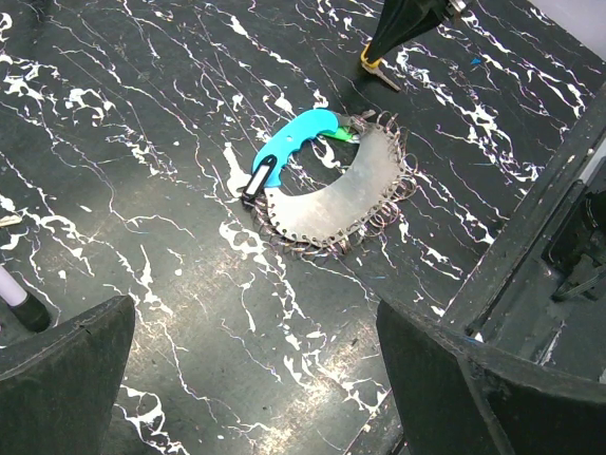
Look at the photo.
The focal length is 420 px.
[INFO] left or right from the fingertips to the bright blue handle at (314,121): Right
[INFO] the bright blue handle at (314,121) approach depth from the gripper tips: 29 centimeters
